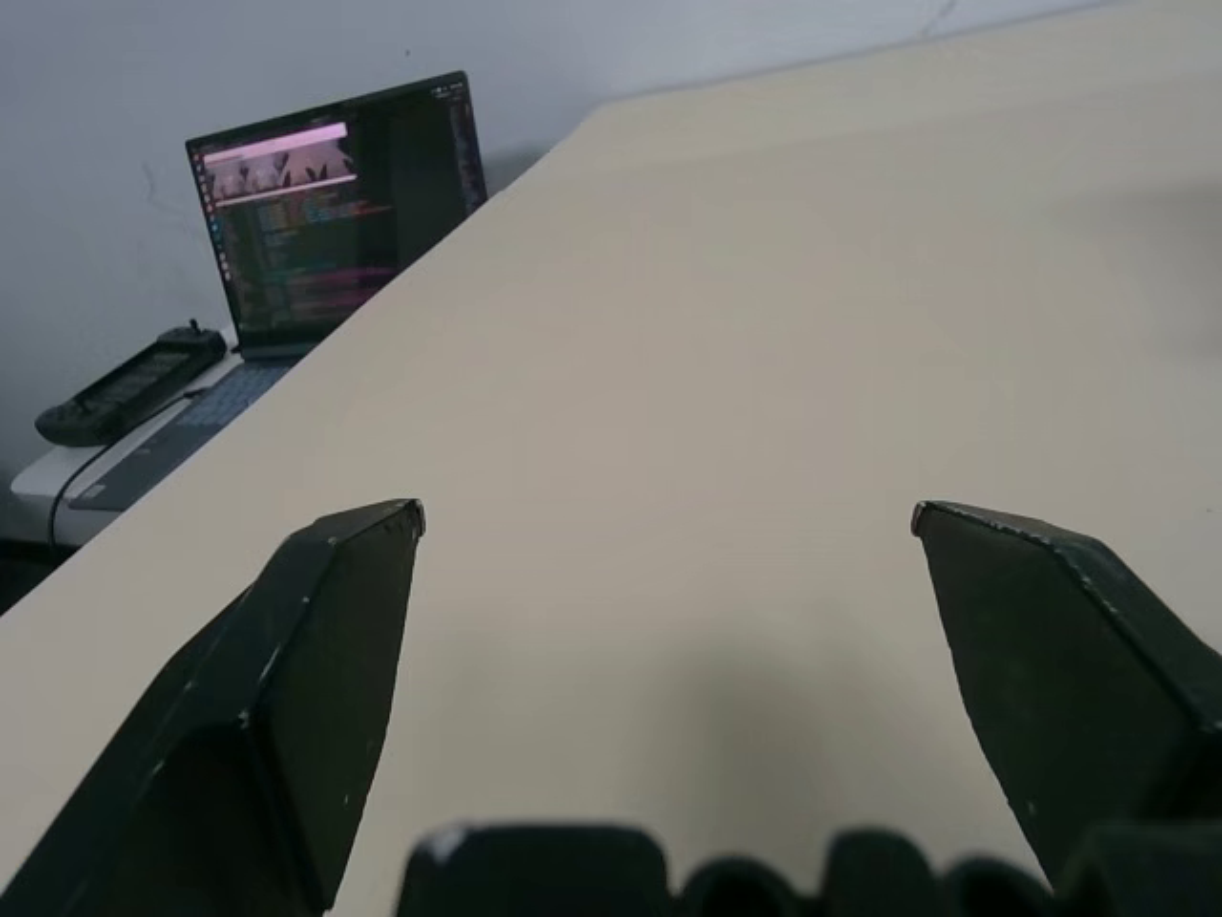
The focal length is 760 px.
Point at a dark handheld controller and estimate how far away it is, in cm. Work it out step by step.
Pixel: (136, 381)
Edge pixels: (53, 444), (220, 332)
Apparent size = sqrt((220 - 53)**2 + (444 - 332)**2) = 201 px
Physical size ~ 19.4 cm
Distance = focal length * physical size / apparent size = 760 * 19.4 / 201 = 73.4 cm
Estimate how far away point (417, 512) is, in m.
0.104
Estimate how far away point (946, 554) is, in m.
0.097
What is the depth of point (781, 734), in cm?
11.0
